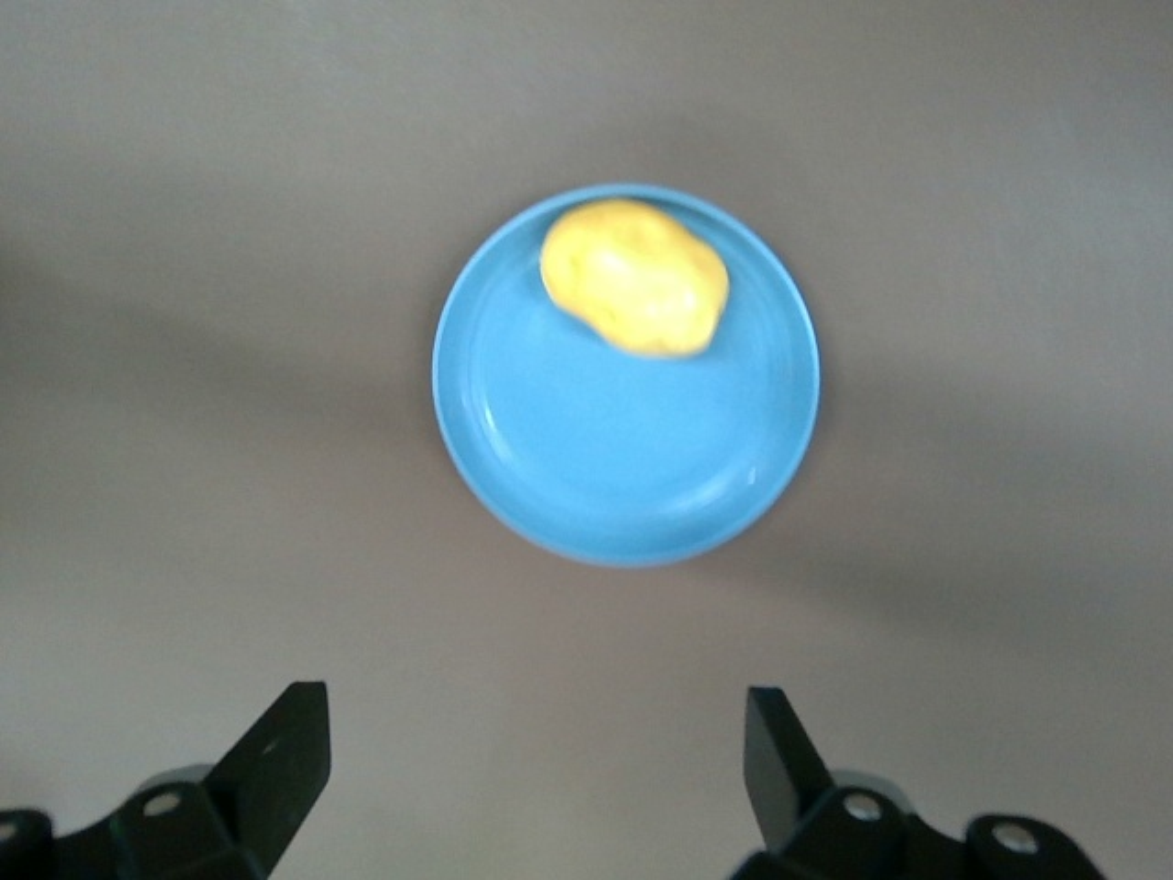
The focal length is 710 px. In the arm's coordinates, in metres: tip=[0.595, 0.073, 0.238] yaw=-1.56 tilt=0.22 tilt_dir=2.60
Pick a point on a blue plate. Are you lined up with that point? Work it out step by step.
Blue plate: pixel (620, 459)
Spot straight below the gripper: (617, 424)
Error right in the image: about 0.002 m
Error up in the image: about -0.021 m
Image right, in the arm's axes = (cos(yaw), sin(yaw)) = (cos(-1.56), sin(-1.56)) = (0.011, -1.000)
Image up, in the arm's axes = (-sin(yaw), cos(yaw)) = (1.000, 0.011)
Move = error right * image right + error up * image up = 0.002 * (0.011, -1.000) + (-0.021) * (1.000, 0.011) = (-0.021, -0.002) m
Goal = tip + move = (0.595, 0.073) + (-0.021, -0.002) = (0.574, 0.071) m
Length of the move = sqrt((-0.021)^2 + (-0.002)^2) = 0.021 m
Lined up (within 0.02 m)? 0.021 >= 0.02, so no
